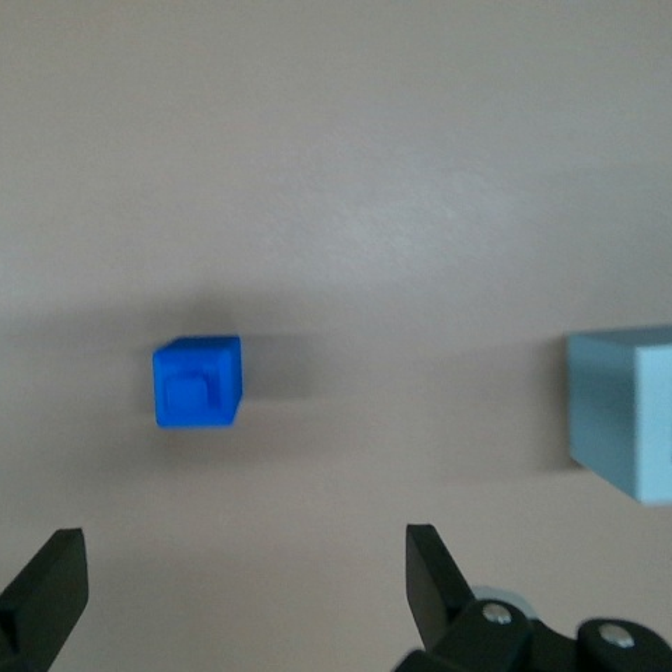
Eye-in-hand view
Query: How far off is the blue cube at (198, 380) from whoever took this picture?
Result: Approx. 0.307 m.
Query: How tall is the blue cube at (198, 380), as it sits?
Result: Approx. 0.070 m.
